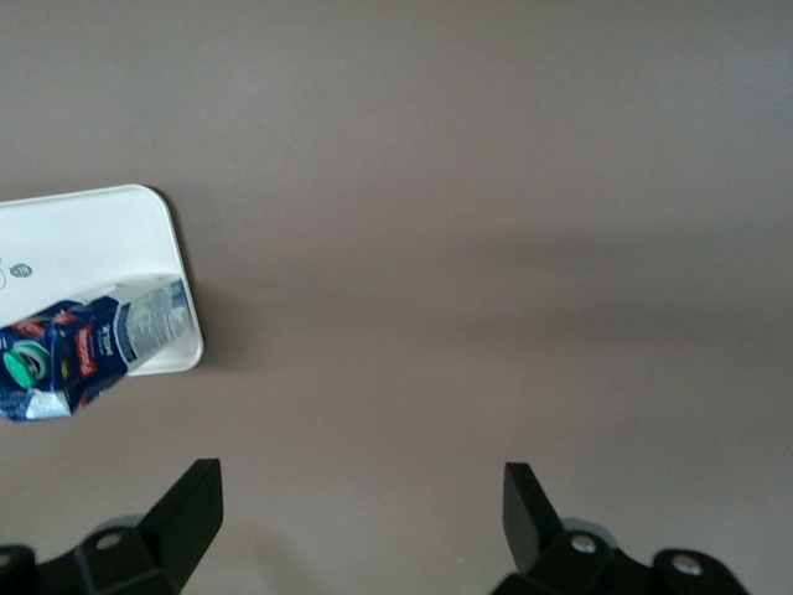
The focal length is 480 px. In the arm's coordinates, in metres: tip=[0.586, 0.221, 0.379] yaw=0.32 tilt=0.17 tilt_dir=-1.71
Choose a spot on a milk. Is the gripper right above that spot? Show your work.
Milk: at (93, 348)
Going straight down, the gripper lands at: (411, 262)
Gap right in the picture: about -0.273 m
Gap up in the picture: about -0.049 m
Picture right, in the arm's axes = (cos(yaw), sin(yaw)) = (cos(0.32), sin(0.32)) = (0.949, 0.315)
Picture up, in the arm's axes = (-sin(yaw), cos(yaw)) = (-0.315, 0.949)
Move = gap right * picture right + gap up * picture up = -0.273 * (0.949, 0.315) + (-0.049) * (-0.315, 0.949) = (-0.244, -0.132) m
Target = tip + move = (0.586, 0.221) + (-0.244, -0.132) = (0.342, 0.089) m
Distance to move = sqrt((-0.244)^2 + (-0.132)^2) = 0.277 m
Lined up (within 0.02 m)? 0.277 >= 0.02, so no
